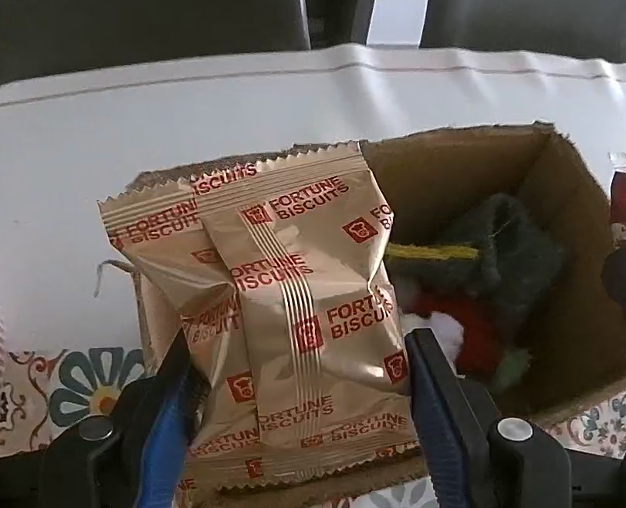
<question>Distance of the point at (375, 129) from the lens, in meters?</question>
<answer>0.425 meters.</answer>
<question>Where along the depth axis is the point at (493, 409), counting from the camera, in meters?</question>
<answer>0.087 meters.</answer>
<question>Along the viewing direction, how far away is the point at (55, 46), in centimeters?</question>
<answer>41.1 centimeters.</answer>
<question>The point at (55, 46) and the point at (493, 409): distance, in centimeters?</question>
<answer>50.9 centimeters.</answer>
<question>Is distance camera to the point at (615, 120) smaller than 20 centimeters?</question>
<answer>No.</answer>
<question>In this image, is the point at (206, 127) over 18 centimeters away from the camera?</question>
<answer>Yes.</answer>
